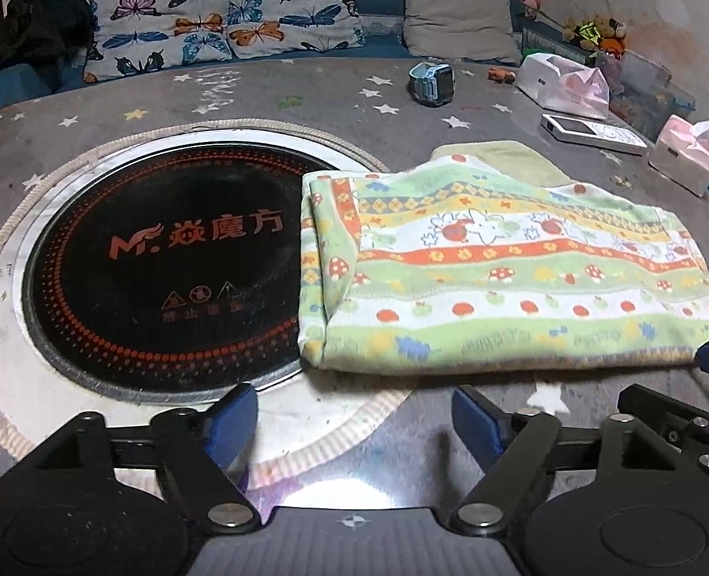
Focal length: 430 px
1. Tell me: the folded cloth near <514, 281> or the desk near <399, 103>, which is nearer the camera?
The folded cloth
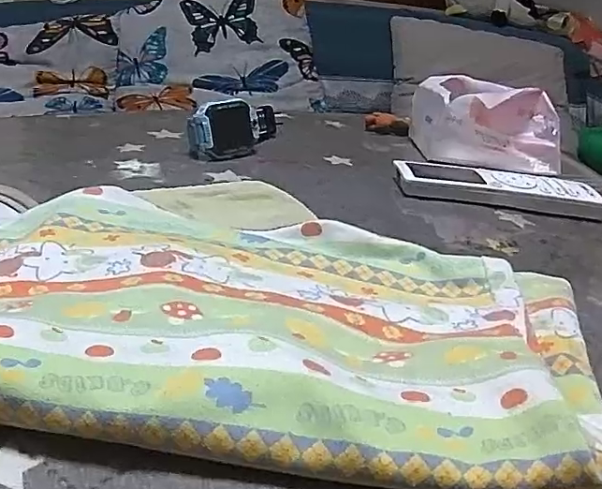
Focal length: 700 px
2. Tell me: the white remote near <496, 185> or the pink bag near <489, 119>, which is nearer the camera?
The white remote
